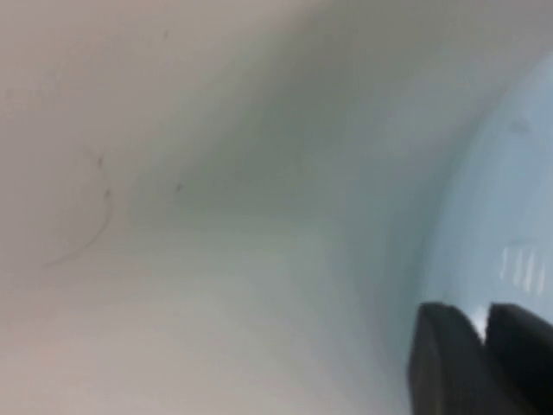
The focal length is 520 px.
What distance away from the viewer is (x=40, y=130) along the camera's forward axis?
170 mm

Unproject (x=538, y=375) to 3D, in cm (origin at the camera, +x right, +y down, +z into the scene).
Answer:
(4.8, 3.0, 9.8)

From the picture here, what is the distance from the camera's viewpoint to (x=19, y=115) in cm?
16.9

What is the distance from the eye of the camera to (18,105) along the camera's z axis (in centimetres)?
16.9

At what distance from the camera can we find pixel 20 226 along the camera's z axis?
0.550 feet

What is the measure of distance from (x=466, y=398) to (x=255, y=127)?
0.12m

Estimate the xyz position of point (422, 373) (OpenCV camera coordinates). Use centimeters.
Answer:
(2.9, 3.3, 10.8)

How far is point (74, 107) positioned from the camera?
0.562 feet

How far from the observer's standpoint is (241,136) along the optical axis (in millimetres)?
180

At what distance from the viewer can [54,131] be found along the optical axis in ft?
0.56

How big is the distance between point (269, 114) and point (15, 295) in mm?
100

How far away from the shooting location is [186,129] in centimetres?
17.7

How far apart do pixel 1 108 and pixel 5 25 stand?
0.03m

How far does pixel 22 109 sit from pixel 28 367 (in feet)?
0.27

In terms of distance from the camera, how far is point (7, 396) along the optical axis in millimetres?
164

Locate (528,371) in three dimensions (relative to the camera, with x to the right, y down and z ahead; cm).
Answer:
(4.8, 3.0, 10.1)

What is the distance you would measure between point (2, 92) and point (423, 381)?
15.0cm

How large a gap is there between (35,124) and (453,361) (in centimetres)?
14.4
